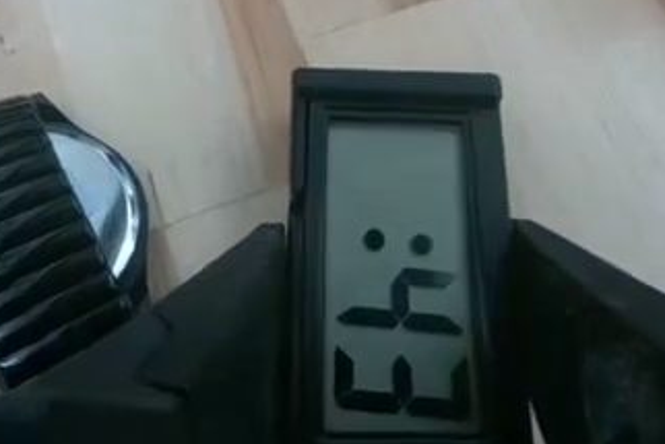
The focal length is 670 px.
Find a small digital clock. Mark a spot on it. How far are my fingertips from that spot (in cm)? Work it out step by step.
Where the fingertips would meet: pixel (401, 251), depth ≈ 11.0 cm
Small digital clock: pixel (399, 263), depth ≈ 9.6 cm
Ahead = object depth - fingertip depth = 9.6 - 11.0 = -1.4 cm
Right of the fingertips ≈ -0.1 cm
Down from the fingertips ≈ 0.0 cm
Distance = √(ahead² + right² + down²) = √((-1.4)² + (-0.1)² + 0.0²) = 1.4 cm
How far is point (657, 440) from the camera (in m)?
0.065
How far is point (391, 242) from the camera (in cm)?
9.7
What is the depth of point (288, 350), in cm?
9.2
